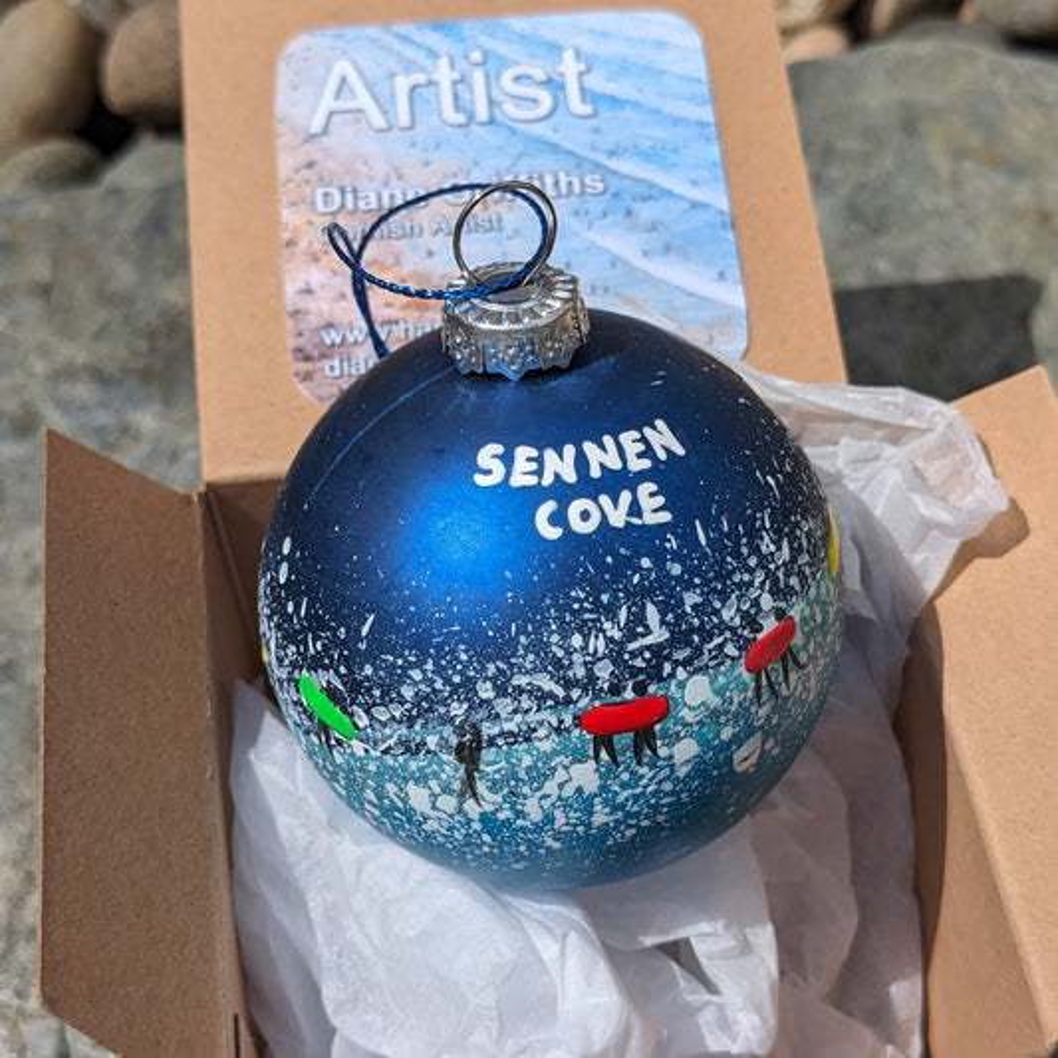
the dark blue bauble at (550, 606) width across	77 millimeters.
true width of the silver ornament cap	19 millimeters.
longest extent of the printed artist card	79 millimeters.
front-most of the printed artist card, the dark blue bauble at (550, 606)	The dark blue bauble.
